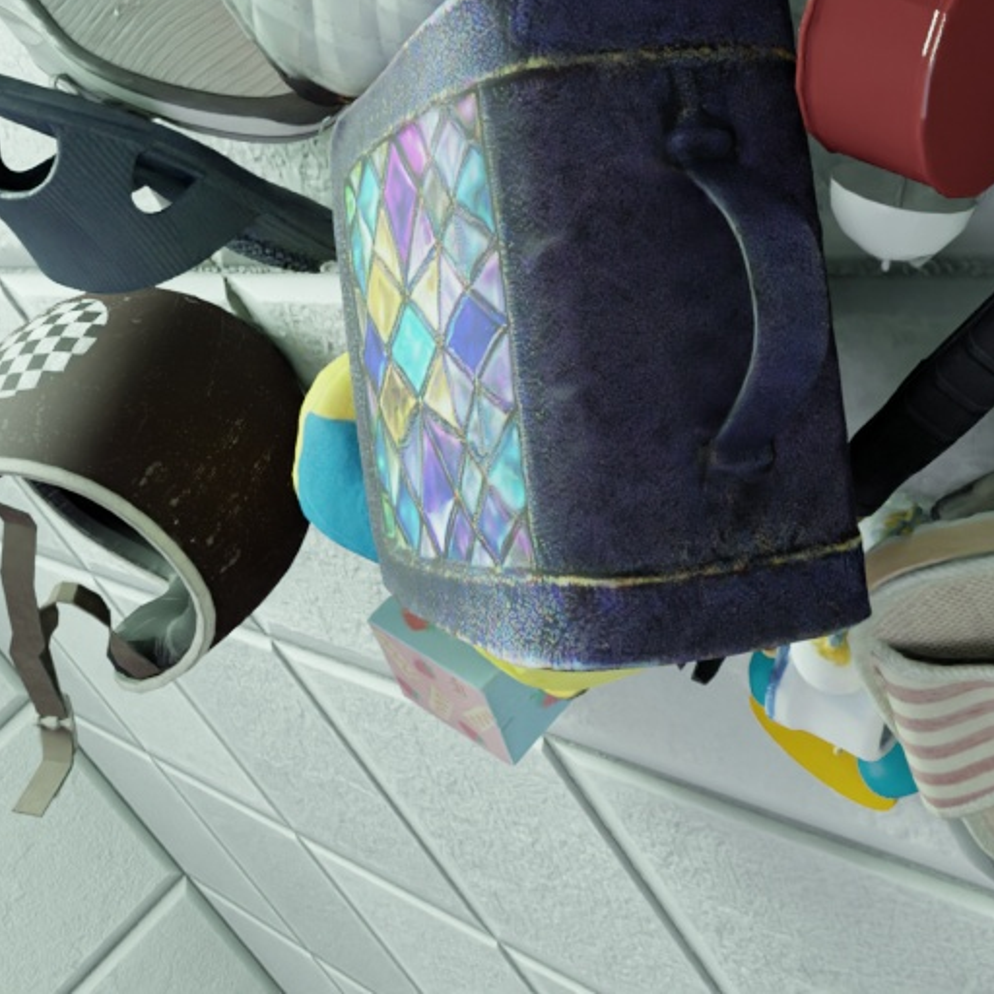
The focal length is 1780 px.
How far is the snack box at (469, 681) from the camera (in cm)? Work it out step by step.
Opposite edges: (369, 616), (552, 724)
Actual span: about 12.2 cm
Apparent span = sqrt((552 - 369)^2 + (724 - 616)^2) = 212 px
Depth = focal length * actual span / apparent span = 1780 * 12.2 / 212 = 102.4 cm
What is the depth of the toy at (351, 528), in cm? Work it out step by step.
Opposite edges: (304, 395), (575, 697)
Actual span: about 19.8 cm
Apparent span = sqrt((575 - 304)^2 + (697 - 395)^2) = 406 px
Depth = focal length * actual span / apparent span = 1780 * 19.8 / 406 = 86.8 cm
